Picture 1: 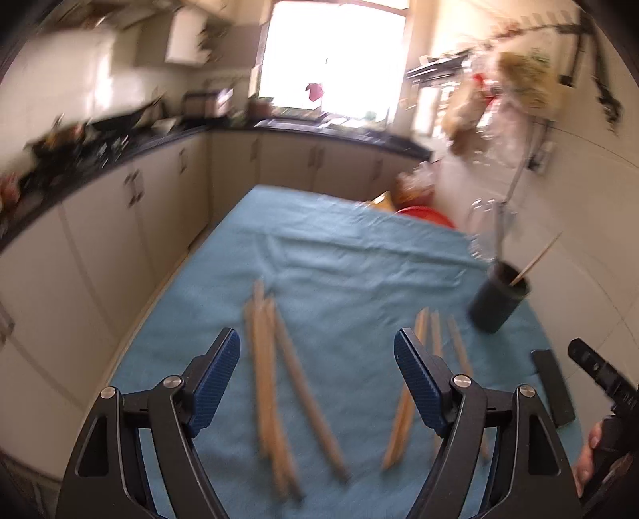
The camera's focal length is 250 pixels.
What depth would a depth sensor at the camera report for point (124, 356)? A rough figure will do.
8 inches

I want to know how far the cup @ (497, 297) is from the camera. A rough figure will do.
11 inches

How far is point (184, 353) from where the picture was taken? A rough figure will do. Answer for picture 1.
9 inches

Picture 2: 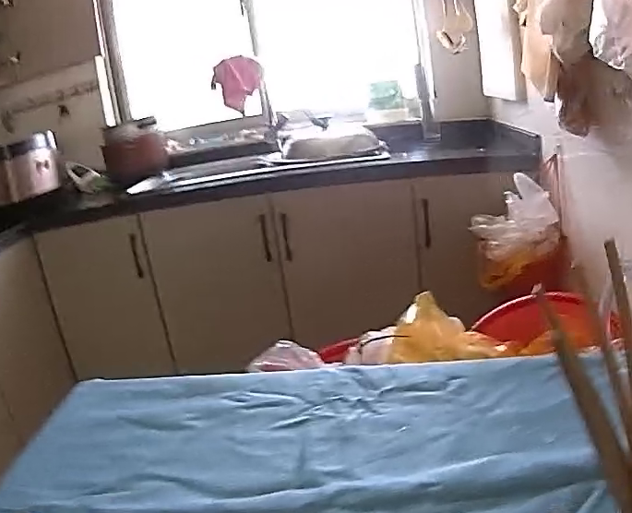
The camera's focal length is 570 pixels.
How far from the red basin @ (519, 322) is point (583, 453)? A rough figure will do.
22 inches

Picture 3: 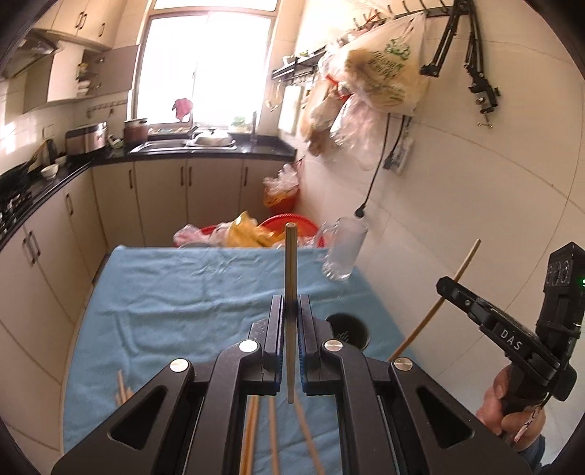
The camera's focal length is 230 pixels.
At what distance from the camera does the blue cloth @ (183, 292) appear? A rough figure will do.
17 inches

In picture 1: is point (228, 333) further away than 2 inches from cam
yes

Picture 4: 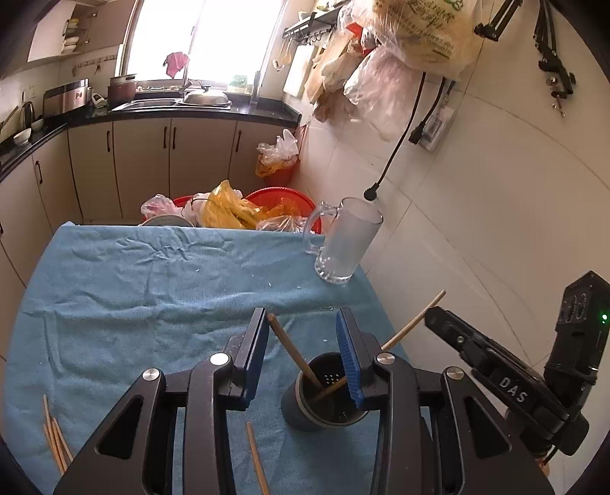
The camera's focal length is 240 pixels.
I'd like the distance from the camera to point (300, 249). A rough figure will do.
19 inches

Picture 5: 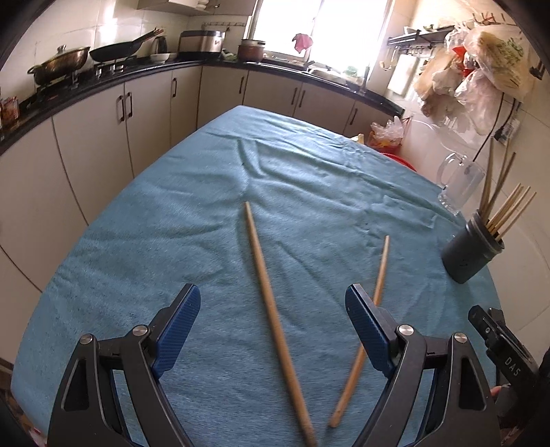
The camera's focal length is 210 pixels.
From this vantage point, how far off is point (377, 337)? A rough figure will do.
3 inches

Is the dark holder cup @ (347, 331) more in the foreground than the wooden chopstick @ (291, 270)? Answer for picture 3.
no

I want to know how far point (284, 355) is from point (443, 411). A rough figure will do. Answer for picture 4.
11 inches

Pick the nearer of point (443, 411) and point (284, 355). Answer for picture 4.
point (443, 411)

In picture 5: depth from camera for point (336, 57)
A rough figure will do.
53 inches

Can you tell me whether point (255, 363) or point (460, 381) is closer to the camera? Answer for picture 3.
point (255, 363)

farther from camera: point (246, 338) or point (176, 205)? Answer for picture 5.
point (176, 205)

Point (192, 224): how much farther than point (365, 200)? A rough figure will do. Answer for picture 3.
30 inches

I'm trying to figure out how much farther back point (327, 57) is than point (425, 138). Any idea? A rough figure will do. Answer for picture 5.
21 inches

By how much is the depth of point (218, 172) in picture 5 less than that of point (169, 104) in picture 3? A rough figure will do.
46 inches

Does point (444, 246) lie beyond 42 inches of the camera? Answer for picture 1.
no

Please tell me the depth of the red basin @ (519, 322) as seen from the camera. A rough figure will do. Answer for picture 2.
37 inches

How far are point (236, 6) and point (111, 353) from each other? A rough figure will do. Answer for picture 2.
51 inches

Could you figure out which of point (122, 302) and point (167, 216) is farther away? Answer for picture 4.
point (167, 216)

